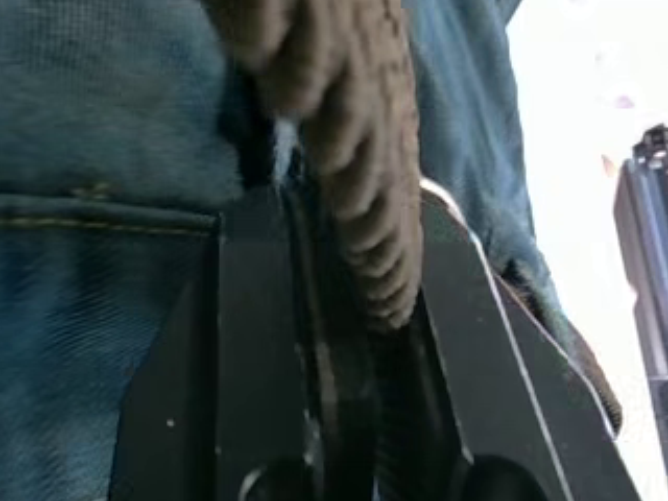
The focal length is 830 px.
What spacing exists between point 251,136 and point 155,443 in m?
0.104

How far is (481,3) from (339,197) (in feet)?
1.248

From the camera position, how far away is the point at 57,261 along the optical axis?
0.107 metres

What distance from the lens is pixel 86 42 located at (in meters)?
0.121

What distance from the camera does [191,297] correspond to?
0.227 ft

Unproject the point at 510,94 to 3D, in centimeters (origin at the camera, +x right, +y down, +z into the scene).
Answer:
(9.2, -8.3, 43.5)

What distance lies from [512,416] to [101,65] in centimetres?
8.9

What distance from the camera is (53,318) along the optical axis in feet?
0.348

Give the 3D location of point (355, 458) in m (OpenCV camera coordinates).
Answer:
(0.002, 0.016, 0.064)

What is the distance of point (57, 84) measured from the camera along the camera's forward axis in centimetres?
11.4

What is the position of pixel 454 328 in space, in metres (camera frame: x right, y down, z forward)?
(0.009, 0.006, 0.066)

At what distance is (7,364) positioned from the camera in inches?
3.99

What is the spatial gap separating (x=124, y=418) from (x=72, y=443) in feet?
0.173

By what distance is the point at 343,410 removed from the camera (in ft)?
0.206

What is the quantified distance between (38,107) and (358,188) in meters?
0.071

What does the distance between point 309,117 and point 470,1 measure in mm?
367

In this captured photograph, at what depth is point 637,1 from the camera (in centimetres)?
90.0

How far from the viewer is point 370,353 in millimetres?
67
